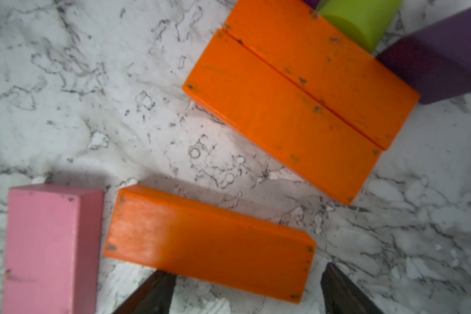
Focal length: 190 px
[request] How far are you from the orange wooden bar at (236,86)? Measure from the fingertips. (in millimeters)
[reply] Approximately 84 mm.
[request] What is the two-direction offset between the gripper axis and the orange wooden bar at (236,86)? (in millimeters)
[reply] 7 mm to the left, 80 mm up.
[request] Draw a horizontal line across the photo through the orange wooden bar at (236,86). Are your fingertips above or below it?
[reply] Below.
